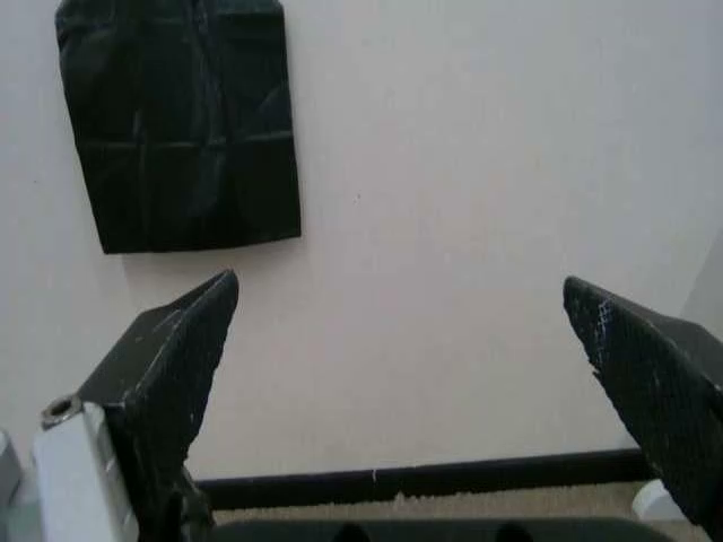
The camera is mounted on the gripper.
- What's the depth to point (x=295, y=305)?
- 0.604 m
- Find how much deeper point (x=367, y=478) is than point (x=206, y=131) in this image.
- 0.178 m
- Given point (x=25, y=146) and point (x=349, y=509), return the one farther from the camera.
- point (x=349, y=509)
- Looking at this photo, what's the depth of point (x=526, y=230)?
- 0.571 m
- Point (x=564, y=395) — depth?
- 0.644 m
